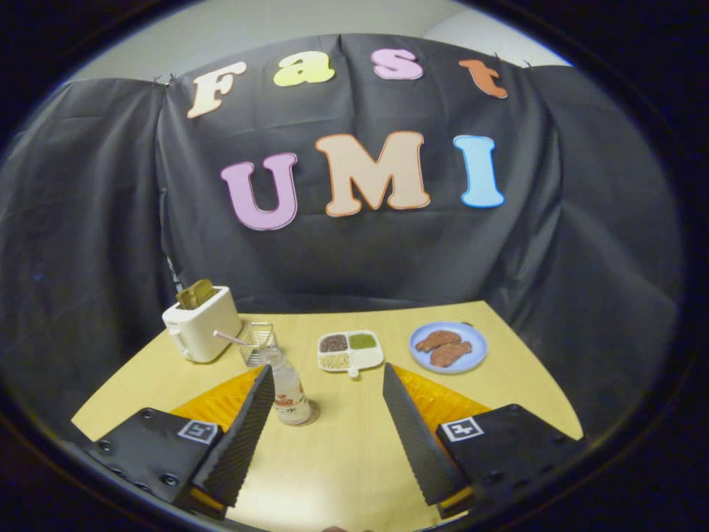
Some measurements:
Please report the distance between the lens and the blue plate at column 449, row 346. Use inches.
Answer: Around 20.5 in
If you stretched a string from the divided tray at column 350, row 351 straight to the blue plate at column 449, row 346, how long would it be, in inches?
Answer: Around 9.5 in
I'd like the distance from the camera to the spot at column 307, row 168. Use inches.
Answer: Around 29.2 in
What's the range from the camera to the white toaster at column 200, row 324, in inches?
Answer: Around 19.2 in
